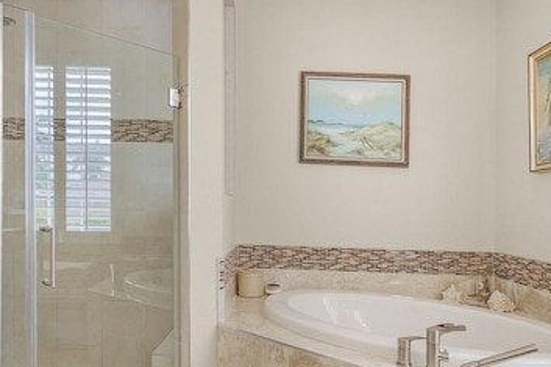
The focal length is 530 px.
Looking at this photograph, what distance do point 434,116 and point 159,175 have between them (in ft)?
5.96

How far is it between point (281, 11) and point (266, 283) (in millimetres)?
1662

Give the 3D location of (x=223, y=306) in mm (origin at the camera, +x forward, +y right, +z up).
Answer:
(2478, -250, -589)

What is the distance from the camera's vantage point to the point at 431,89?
3.38 meters

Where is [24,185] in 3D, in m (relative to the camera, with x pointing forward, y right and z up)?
(1.86, -0.93, 0.00)

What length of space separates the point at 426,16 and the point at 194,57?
1.64m

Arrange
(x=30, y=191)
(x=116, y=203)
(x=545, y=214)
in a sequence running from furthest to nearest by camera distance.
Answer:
1. (x=545, y=214)
2. (x=116, y=203)
3. (x=30, y=191)

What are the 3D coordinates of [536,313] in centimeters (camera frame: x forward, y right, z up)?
(278, 128, -65)

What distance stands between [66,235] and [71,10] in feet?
5.94

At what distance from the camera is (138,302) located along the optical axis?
90.5 inches

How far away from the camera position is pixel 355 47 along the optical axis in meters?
3.35

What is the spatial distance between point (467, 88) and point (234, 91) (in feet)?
4.57

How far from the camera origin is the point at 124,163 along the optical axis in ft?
7.42

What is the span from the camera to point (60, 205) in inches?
79.1

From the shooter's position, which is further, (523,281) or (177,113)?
(523,281)

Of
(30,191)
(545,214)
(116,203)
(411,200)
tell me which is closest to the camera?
(30,191)

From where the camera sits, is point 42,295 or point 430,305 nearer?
point 42,295

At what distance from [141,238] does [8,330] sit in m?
0.71

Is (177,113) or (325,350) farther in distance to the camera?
(177,113)

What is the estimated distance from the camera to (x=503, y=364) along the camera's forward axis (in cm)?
179

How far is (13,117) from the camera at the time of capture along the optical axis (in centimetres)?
183

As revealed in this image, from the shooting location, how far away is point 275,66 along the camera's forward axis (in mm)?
3320

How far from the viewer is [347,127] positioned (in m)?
3.31
